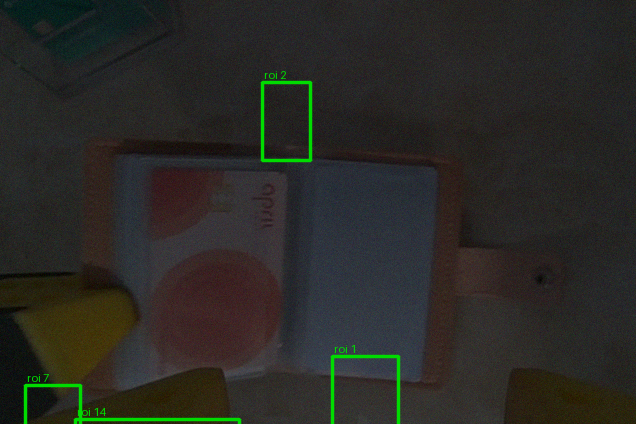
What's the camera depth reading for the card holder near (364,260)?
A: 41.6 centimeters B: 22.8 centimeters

B

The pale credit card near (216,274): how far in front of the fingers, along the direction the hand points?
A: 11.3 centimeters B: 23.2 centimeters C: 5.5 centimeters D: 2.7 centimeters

A

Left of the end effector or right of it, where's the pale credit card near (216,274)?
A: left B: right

A

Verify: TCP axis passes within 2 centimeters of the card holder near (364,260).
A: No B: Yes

A

